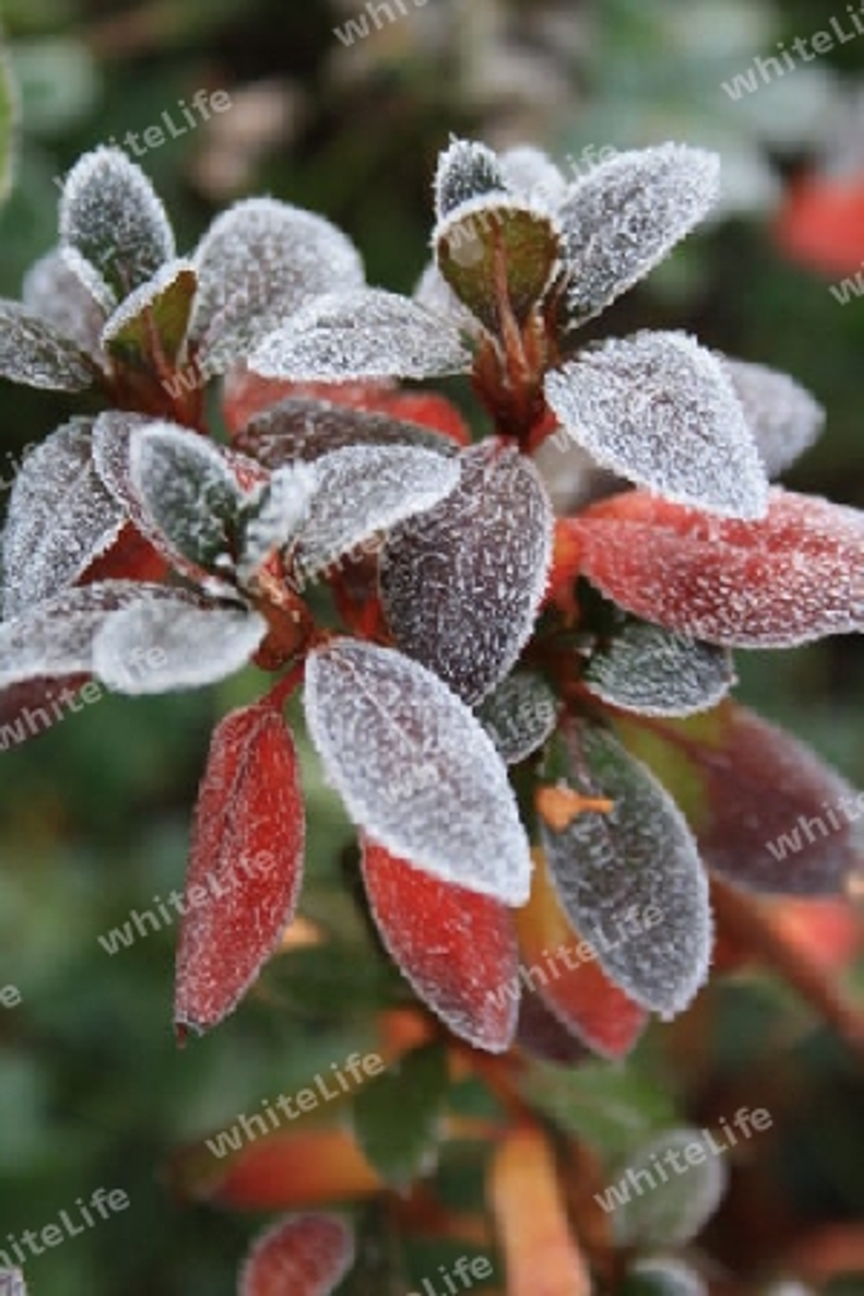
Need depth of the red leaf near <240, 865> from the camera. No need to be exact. 211 millimeters
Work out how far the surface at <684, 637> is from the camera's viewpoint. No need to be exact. 223 millimeters
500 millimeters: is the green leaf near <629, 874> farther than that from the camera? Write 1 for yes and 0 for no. 0
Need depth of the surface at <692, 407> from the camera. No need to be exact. 208 millimeters
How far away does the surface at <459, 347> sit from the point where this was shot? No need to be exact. 217 millimeters
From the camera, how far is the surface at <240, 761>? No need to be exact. 214 millimeters
